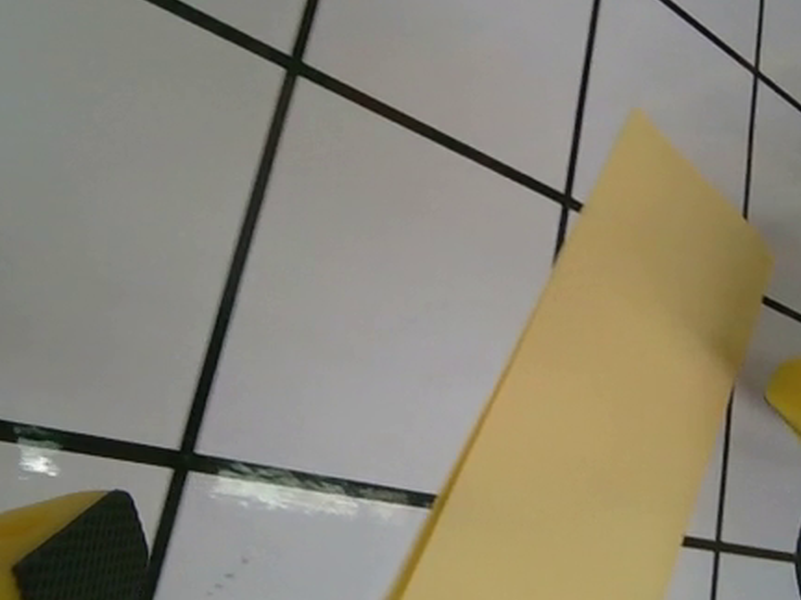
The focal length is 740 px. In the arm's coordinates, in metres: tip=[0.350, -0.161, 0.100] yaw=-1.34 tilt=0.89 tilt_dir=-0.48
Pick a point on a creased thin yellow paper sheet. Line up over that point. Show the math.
Creased thin yellow paper sheet: pixel (534, 575)
Where the gripper would land: (214, 466)
Error right in the image ≈ 0.097 m
Error up in the image ≈ -0.038 m
Image right, in the arm's axes = (cos(yaw), sin(yaw)) = (cos(-1.34), sin(-1.34)) = (0.229, -0.973)
Image up, in the arm's axes = (-sin(yaw), cos(yaw)) = (0.973, 0.229)
Move = error right · image right + error up · image up = 0.097 · (0.229, -0.973) + (-0.038) · (0.973, 0.229) = (-0.015, -0.103) m
Target = tip + move = (0.350, -0.161) + (-0.015, -0.103) = (0.335, -0.264) m
Length of the move = √((-0.015)² + (-0.103)²) = 0.104 m
Lined up to begin with (within 0.02 m)? 0.104 ≥ 0.02, so no
